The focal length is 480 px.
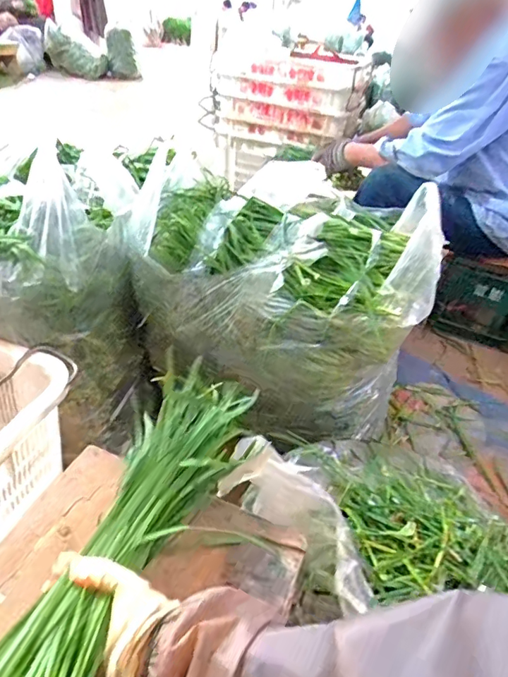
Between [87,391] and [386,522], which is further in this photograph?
[87,391]

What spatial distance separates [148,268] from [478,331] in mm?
1284

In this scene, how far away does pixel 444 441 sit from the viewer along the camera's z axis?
123.9 centimetres

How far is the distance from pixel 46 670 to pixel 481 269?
4.888 feet

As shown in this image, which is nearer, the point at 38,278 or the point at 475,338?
the point at 38,278

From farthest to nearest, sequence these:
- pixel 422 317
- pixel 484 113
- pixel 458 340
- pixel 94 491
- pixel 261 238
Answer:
pixel 458 340, pixel 484 113, pixel 261 238, pixel 422 317, pixel 94 491

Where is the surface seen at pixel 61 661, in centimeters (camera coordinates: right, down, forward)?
(-14.7, 24.7, 36.6)

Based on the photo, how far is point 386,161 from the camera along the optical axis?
156.7 centimetres

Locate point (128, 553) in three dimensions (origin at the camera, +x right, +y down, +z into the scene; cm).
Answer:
(-12.5, 21.5, 47.6)

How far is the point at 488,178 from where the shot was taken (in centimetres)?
155.0

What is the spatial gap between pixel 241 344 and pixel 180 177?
43.1 centimetres

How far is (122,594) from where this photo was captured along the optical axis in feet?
1.34

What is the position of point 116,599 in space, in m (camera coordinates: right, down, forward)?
(-0.117, 0.222, 0.408)

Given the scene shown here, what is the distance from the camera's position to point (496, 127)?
120.9cm

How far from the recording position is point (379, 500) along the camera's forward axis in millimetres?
795

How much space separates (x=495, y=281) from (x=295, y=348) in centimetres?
98.1

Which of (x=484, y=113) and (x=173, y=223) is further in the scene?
(x=484, y=113)

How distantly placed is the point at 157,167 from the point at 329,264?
0.41m

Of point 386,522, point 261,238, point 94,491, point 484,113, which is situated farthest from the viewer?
point 484,113

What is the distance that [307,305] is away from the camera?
2.771 feet

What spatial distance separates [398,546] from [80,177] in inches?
40.74

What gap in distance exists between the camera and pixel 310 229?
0.96 m

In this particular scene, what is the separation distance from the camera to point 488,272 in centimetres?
148.7
